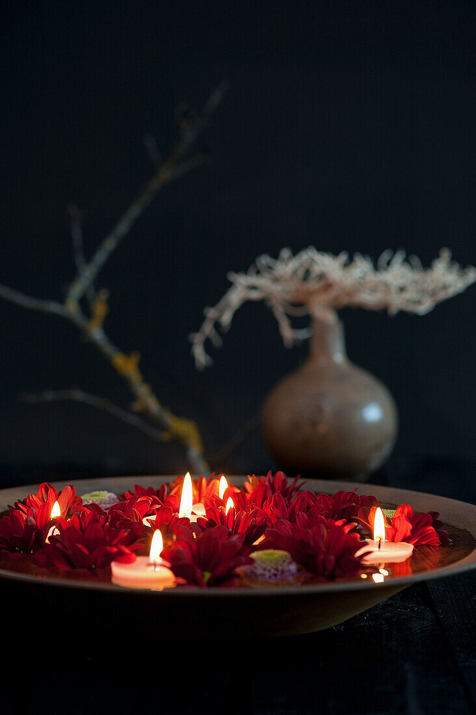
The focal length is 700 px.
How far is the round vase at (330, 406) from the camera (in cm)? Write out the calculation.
Edge pixels: (335, 312), (335, 478)
Physical size: about 25.1 cm
Apparent size = 478 - 312 = 166 px
Depth = focal length * physical size / apparent size = 700 * 25.1 / 166 = 105.8 cm
